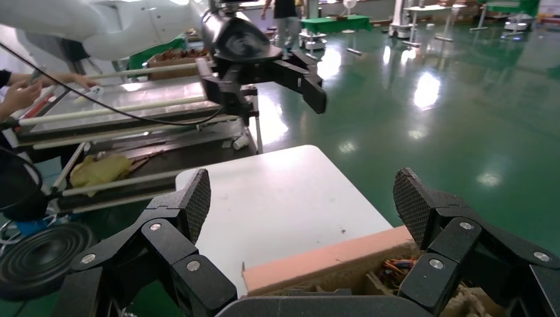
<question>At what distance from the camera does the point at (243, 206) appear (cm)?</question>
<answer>About 91.3 cm.</answer>
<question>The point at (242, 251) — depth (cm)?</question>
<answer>That's 75.8 cm.</answer>
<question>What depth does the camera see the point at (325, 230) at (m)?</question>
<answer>Close to 0.817 m.</answer>
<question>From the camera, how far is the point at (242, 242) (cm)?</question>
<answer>Looks like 78.8 cm.</answer>
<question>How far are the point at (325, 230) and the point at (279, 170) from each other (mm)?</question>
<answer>I get 333 mm.</answer>
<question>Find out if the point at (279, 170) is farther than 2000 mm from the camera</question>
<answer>nope</answer>
